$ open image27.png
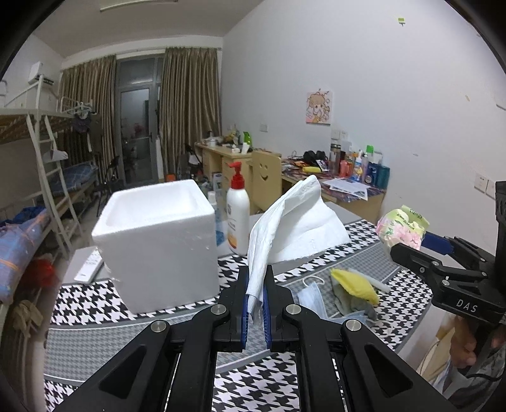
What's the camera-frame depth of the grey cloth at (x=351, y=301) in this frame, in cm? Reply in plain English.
Roughly 28.6 centimeters from the viewpoint.
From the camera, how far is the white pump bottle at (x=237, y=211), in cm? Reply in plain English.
Around 38.6 centimeters.
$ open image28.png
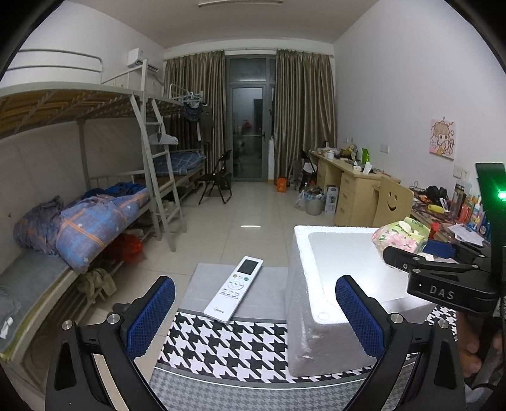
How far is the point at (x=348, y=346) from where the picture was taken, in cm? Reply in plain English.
Estimated at 16.3 centimeters.
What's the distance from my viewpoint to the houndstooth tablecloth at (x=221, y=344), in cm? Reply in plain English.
26.9 centimeters or so.
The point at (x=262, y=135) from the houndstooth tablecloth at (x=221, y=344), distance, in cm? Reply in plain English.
approx 377.8 centimeters
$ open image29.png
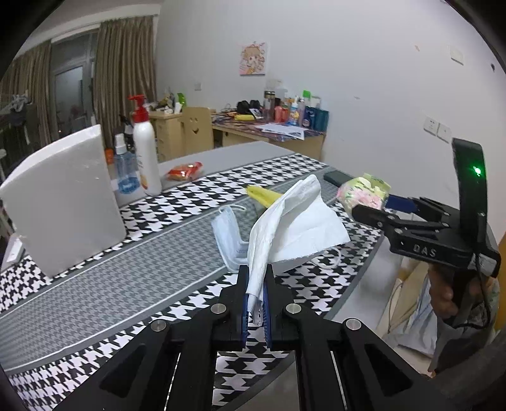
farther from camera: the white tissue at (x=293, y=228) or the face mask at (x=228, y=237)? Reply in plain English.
The face mask lies farther out.
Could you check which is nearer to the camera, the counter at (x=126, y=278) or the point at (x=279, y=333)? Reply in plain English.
That's the point at (x=279, y=333).
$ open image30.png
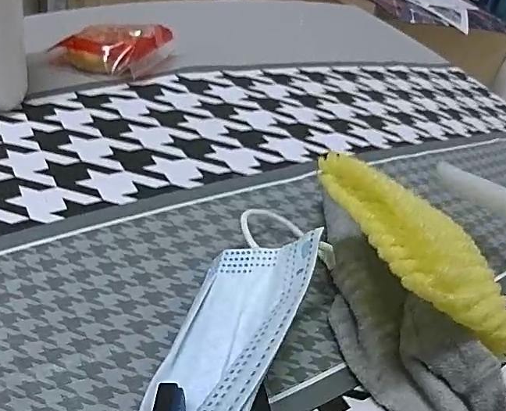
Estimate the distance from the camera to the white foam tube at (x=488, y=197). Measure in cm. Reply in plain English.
21.9 centimeters from the camera.
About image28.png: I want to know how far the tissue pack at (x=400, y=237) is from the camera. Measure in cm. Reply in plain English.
Around 17.2 centimeters.
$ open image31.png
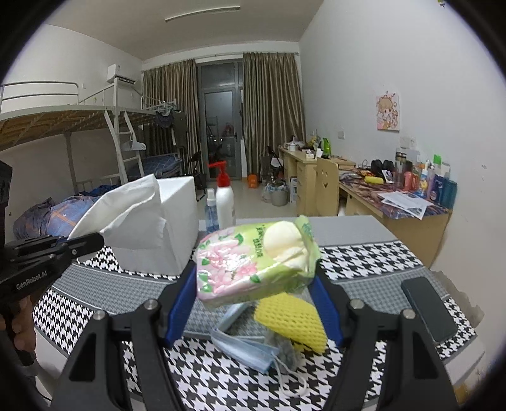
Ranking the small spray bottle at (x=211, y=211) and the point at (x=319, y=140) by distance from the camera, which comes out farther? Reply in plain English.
Farther: the point at (x=319, y=140)
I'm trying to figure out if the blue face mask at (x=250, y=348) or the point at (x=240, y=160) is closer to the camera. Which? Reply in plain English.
The blue face mask at (x=250, y=348) is in front.
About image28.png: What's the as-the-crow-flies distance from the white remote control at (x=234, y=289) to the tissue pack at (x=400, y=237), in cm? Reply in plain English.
I get 30.2 centimeters.
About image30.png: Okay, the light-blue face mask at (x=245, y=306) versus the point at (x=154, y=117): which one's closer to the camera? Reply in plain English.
The light-blue face mask at (x=245, y=306) is in front.
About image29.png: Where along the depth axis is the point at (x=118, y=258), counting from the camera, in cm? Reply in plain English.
I'd say 22.0 centimeters.
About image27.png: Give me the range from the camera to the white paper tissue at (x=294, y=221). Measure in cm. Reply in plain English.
About 14.0 centimeters.
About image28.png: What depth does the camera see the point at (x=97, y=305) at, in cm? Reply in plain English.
Depth: 101.7 centimeters.
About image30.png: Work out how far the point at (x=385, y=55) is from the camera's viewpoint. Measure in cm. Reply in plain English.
It's 47.6 centimeters away.
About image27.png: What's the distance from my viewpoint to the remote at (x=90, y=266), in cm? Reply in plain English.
Close to 31.4 centimeters.
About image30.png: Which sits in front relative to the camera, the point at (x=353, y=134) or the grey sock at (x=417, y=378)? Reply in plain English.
the grey sock at (x=417, y=378)
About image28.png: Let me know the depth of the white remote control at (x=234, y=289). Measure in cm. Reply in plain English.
Approximately 36.4 centimeters.
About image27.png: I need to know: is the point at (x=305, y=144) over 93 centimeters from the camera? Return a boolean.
true
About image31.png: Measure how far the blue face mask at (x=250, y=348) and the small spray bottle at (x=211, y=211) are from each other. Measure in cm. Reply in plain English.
Around 34.7 centimeters, point to point.
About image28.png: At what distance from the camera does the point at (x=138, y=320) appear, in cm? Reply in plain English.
About 6.6 centimeters.
